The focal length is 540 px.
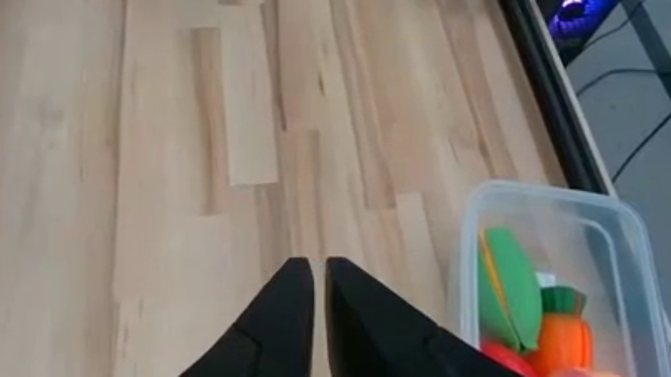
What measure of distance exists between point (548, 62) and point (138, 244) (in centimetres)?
42.0

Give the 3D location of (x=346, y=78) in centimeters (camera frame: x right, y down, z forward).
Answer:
(0.9, -10.5, 52.3)

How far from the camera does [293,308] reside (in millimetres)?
81

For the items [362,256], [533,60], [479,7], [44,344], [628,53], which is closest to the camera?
[44,344]

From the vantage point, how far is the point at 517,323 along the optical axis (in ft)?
1.290

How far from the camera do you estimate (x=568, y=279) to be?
461 millimetres

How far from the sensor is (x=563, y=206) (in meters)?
0.400

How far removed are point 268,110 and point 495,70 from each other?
0.232 m

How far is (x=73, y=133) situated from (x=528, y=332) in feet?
1.307

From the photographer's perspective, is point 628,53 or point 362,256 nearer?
point 362,256

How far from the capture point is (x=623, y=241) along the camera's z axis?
397 mm

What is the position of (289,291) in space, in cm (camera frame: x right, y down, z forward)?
(-0.8, 1.7, 8.8)

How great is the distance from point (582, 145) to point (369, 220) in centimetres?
20.6

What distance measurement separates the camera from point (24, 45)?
1.597ft

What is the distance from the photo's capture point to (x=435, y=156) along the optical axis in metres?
0.496

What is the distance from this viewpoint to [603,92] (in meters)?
1.663

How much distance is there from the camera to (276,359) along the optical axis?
0.065 metres

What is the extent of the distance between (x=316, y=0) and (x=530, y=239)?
315mm

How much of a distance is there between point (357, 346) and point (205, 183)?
383 millimetres

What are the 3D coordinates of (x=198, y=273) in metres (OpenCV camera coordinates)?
(-0.108, 0.067, 0.415)

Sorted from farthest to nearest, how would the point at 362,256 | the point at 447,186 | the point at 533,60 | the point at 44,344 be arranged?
the point at 533,60, the point at 447,186, the point at 362,256, the point at 44,344

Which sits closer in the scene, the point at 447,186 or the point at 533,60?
the point at 447,186

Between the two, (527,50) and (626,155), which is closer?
(527,50)
